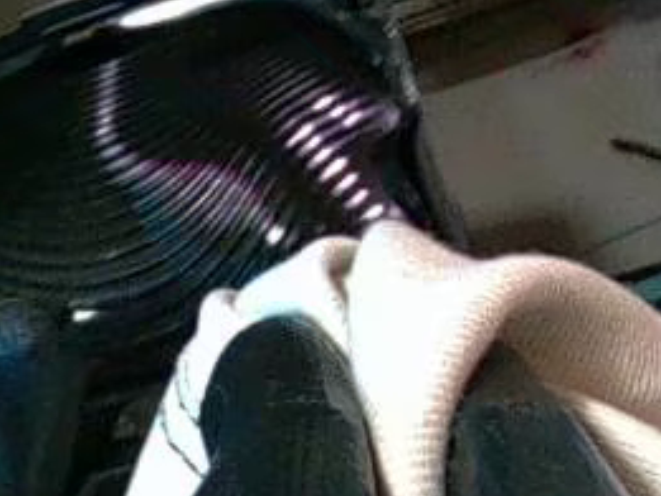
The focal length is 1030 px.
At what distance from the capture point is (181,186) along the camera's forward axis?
814mm

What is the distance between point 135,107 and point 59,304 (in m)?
0.171

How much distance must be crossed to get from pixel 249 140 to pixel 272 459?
2.452 ft

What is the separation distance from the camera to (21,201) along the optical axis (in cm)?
84.3

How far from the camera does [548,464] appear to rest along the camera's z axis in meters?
0.070

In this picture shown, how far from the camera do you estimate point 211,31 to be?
821mm

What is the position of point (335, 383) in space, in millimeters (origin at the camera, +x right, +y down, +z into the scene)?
(0, 10, 78)

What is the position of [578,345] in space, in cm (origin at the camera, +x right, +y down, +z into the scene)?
(2.3, 0.9, 9.6)

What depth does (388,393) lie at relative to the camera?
0.079 meters

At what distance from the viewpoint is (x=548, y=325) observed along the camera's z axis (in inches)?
3.69

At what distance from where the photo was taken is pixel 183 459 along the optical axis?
0.113 m

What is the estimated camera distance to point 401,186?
2.614 feet

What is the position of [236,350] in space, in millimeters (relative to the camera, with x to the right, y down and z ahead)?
(-8, 9, 85)

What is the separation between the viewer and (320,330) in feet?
0.287
